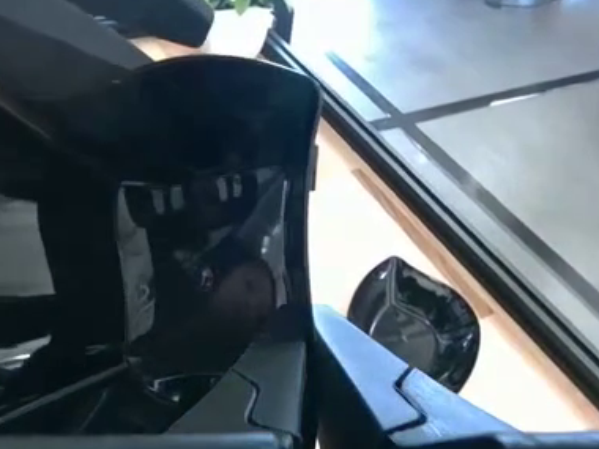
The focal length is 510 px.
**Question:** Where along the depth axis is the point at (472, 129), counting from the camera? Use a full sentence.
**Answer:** Measured from the camera, the point at (472, 129) is 2.14m away.

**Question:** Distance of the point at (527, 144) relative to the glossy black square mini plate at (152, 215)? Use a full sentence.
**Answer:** A string stretched from the glossy black square mini plate at (152, 215) to the point at (527, 144) would measure 2.25m.

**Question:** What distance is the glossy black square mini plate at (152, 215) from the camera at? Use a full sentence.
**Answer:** The distance from the camera to the glossy black square mini plate at (152, 215) is 0.13m.

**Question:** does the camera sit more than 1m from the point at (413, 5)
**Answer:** yep

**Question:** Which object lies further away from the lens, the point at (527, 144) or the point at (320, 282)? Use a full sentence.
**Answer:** Out of the point at (527, 144) and the point at (320, 282), the one further from the camera is the point at (527, 144).

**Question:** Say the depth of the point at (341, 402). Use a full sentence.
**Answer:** The point at (341, 402) appears at a camera distance of 0.08m.

